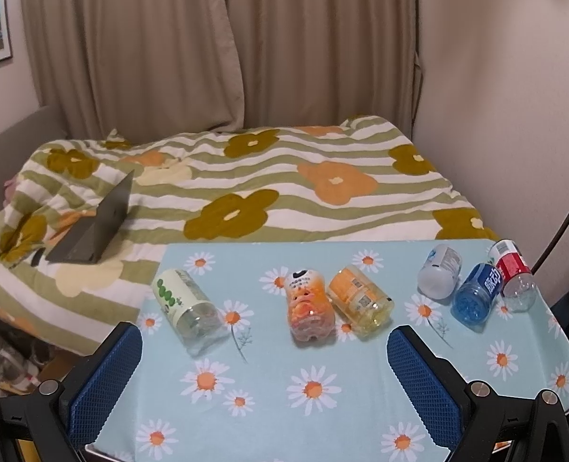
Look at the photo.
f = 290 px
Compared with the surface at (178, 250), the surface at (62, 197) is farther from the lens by 40.8 centimetres.
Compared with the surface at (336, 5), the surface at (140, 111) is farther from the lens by 26.1 centimetres.
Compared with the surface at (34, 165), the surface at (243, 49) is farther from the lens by 41.7 centimetres.
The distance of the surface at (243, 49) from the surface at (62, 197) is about 109.7 centimetres.
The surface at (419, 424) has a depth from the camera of 26.2 centimetres.
